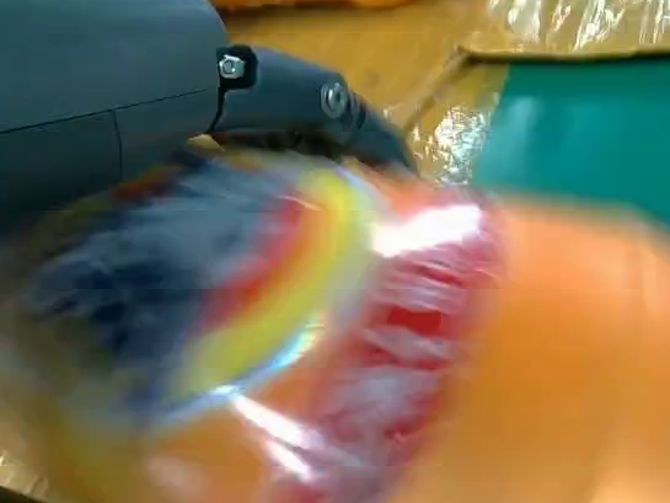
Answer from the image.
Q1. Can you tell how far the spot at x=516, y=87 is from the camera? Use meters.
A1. It's about 0.256 meters away.

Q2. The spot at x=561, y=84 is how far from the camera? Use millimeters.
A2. The camera is 252 millimeters from the spot at x=561, y=84.

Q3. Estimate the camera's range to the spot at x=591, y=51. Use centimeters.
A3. Somewhere near 25.7 centimeters.

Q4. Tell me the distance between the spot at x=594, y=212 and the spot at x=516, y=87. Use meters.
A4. It's about 0.090 meters.

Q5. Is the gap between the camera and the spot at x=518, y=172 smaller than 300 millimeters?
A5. yes

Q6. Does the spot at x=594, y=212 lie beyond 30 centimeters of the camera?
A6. no

